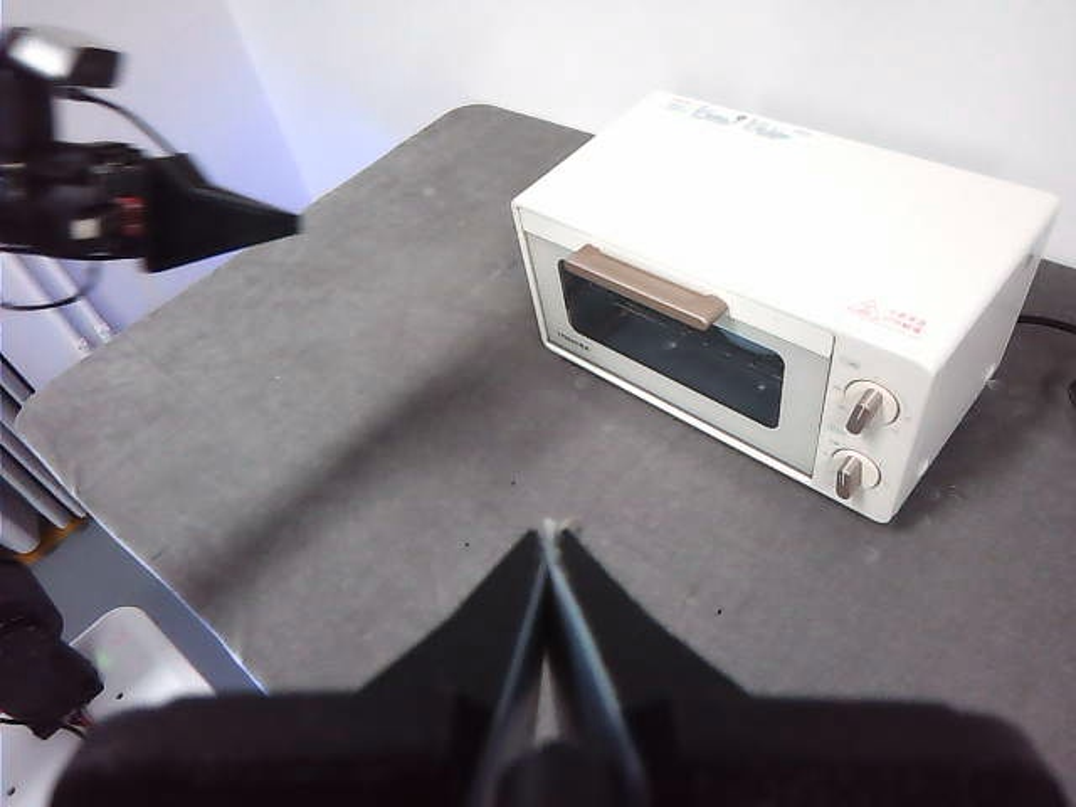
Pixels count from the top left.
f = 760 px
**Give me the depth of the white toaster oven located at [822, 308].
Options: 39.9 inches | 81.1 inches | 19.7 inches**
19.7 inches

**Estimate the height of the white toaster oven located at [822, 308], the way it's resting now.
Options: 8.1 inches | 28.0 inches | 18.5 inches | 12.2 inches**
8.1 inches

